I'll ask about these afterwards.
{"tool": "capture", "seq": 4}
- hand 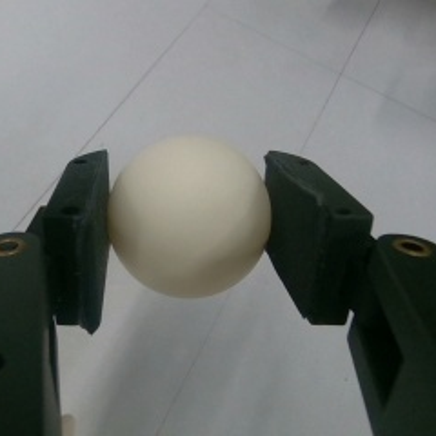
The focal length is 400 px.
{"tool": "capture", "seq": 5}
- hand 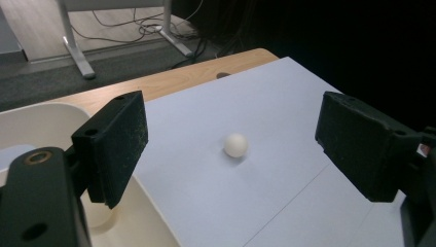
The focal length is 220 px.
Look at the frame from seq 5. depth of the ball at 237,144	36.1 centimeters
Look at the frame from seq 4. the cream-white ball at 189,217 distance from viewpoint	9.3 centimeters
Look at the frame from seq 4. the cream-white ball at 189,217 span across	4.3 centimeters
